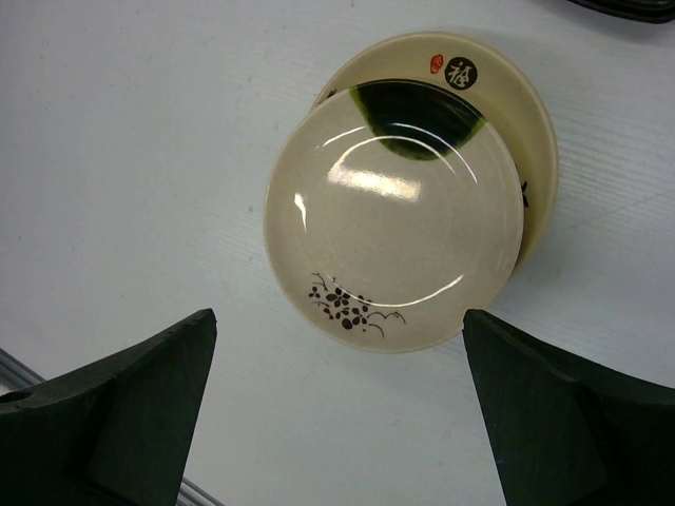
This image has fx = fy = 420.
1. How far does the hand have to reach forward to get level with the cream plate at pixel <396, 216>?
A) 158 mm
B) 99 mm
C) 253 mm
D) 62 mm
B)
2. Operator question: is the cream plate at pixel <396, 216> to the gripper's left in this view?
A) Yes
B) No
B)
